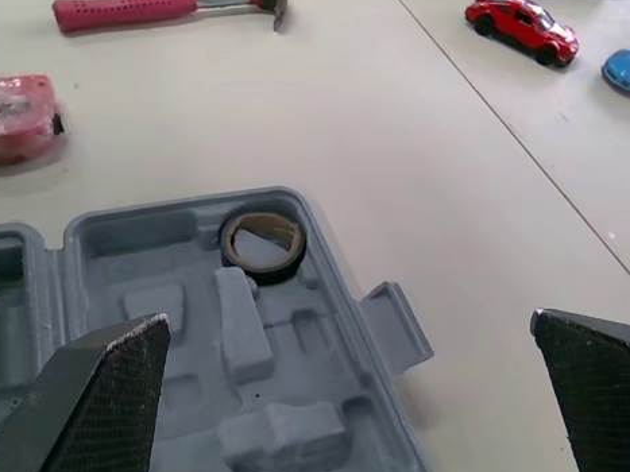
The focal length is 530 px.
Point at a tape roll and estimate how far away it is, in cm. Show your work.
Pixel: (274, 238)
Endpoints: (221, 248), (305, 248)
Size in the image = 305 - 221 = 84 px
Real size ~ 4.2 cm
Depth = focal length * real size / size in the image = 530 * 4.2 / 84 = 26.5 cm
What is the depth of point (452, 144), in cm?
36.2
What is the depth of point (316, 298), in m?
0.258
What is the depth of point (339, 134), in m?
0.349
